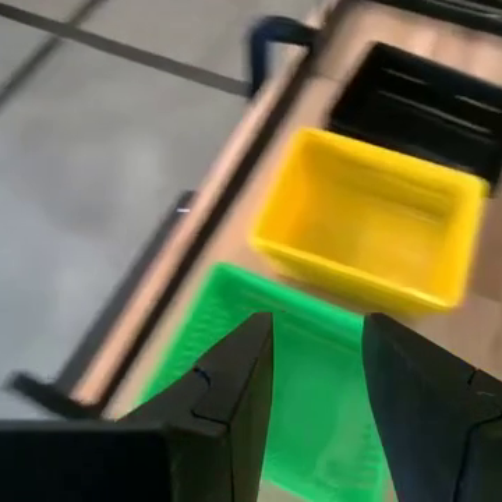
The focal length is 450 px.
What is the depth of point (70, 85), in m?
1.724
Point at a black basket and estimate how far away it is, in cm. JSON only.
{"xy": [413, 106], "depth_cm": 46.3}
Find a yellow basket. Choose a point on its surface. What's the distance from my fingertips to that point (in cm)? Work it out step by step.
Where the fingertips would meet: pixel (326, 334), depth ≈ 11.0 cm
Yellow basket: pixel (367, 229), depth ≈ 40.1 cm
Ahead = object depth − fingertip depth = 40.1 − 11.0 = 29.1 cm
Right of the fingertips ≈ 6.3 cm
Down from the fingertips ≈ -4.2 cm
Distance = √(ahead² + right² + down²) = √(29.1² + 6.3² + (-4.2)²) = 30.1 cm
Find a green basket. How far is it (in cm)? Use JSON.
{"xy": [324, 460], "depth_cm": 32.2}
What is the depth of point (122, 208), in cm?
147.1
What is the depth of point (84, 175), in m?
1.534
